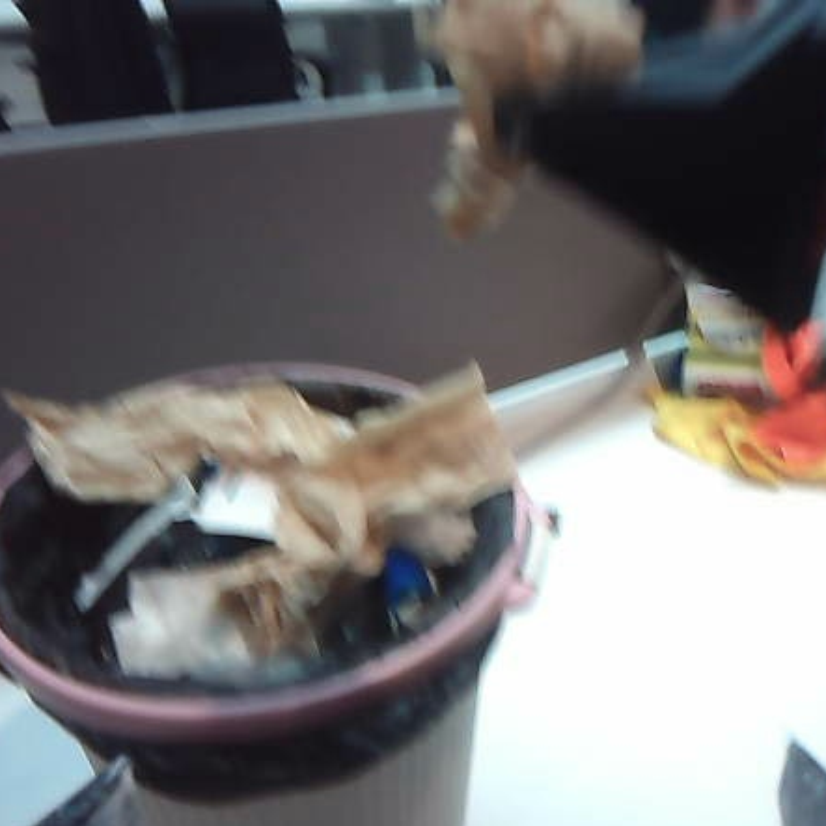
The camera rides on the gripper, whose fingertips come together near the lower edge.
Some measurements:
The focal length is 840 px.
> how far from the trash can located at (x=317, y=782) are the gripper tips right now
26.4 centimetres
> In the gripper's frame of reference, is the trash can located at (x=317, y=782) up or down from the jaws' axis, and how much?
down by 19.4 centimetres
